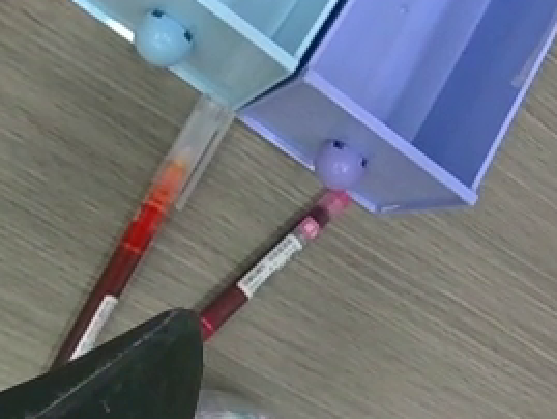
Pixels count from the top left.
[INFO] the surface at (450, 229) z-depth (cm): 35.5
[INFO] depth reading for the surface at (199, 13) (cm): 26.1
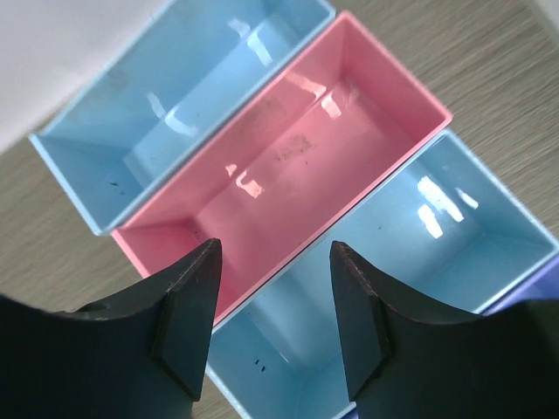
[INFO] the surface at (251, 290) z-depth (cm): 17.2
[INFO] depth reading for the surface at (433, 30) (cm): 22.6
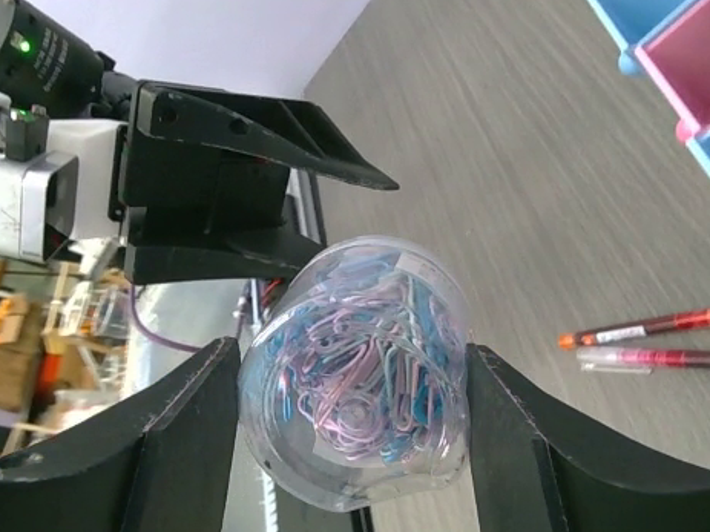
[INFO] the surface at (39, 175) z-depth (cm): 24.1
[INFO] depth reading for the surface at (404, 0) (cm): 74.1
